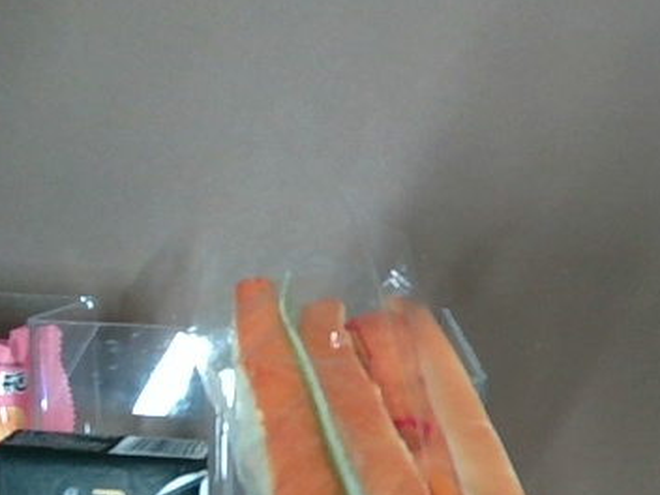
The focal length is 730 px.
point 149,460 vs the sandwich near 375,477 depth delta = 4.9 inches
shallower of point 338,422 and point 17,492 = point 338,422
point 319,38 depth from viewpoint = 13.7 inches
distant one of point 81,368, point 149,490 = point 81,368
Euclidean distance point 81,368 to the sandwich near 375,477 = 9.1 inches
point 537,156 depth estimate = 13.4 inches
